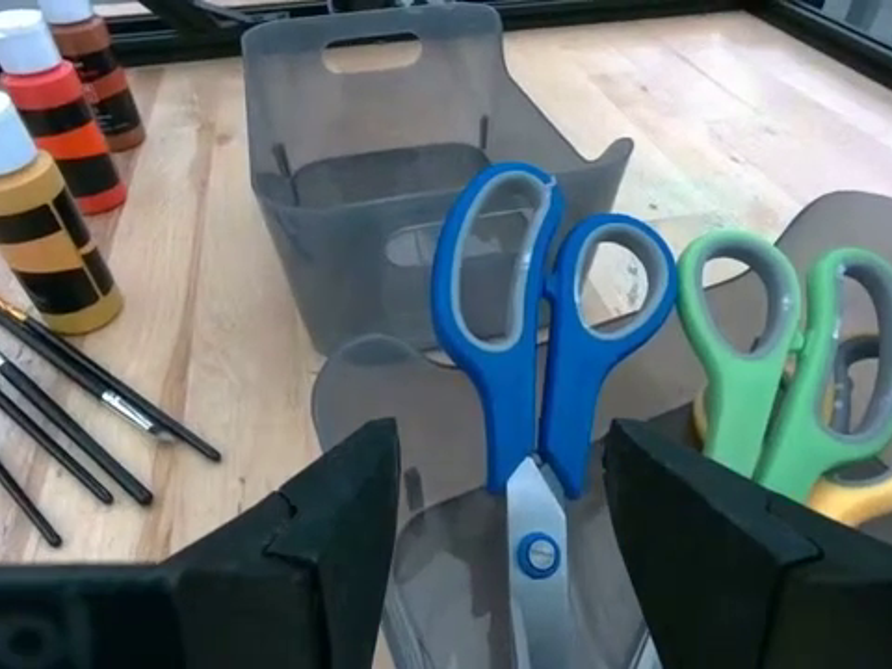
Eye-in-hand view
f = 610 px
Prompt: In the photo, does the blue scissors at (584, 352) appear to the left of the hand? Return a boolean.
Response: False

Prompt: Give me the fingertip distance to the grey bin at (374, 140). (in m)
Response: approx 0.31 meters

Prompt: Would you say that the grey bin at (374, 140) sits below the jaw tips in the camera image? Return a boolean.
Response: False.

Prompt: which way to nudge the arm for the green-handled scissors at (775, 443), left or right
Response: The answer is right.

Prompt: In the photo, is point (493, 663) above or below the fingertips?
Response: Point (493, 663) appears below the fingertips in the photo.

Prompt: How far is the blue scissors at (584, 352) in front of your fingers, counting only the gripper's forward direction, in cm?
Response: About 6 centimeters.

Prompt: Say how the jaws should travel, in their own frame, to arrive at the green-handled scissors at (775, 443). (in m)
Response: It's 0.08 meters right, 0.03 meters down and 0.05 meters forward.

